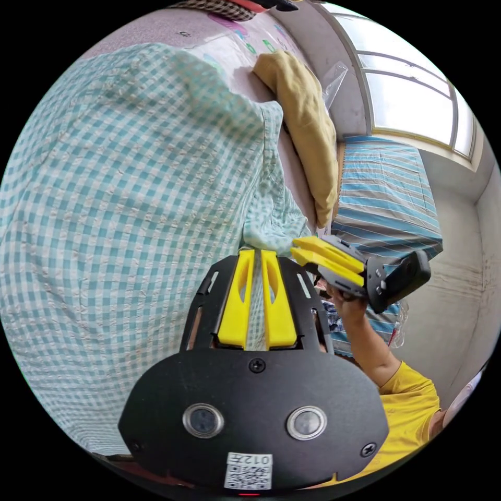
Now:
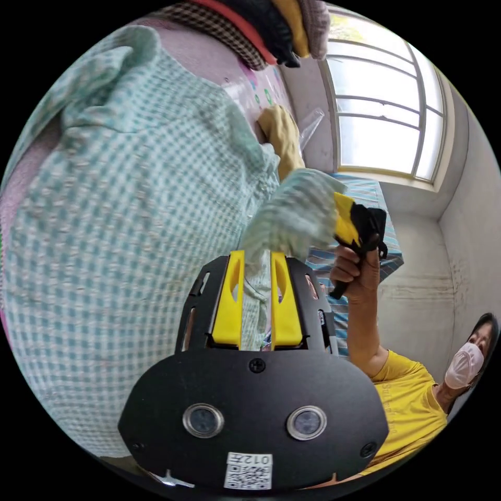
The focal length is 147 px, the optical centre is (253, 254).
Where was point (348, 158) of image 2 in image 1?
[382, 120]
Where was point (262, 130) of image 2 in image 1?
[264, 83]
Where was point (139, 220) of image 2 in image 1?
[62, 314]
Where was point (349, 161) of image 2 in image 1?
[383, 123]
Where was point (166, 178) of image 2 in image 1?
[65, 242]
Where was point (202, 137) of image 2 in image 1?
[118, 127]
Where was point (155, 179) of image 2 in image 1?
[52, 254]
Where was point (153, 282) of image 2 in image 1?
[111, 361]
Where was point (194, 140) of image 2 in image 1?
[101, 142]
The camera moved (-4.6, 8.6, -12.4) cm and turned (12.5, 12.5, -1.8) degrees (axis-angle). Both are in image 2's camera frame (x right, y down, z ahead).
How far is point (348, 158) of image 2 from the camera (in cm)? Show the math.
Same point in image 1: (382, 120)
Lens distortion: too large to triangulate
Depth by eye ≈ 164.9 cm
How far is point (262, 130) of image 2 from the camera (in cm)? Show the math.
Same point in image 1: (264, 83)
Lens distortion: too large to triangulate
Depth by eye ≈ 39.6 cm
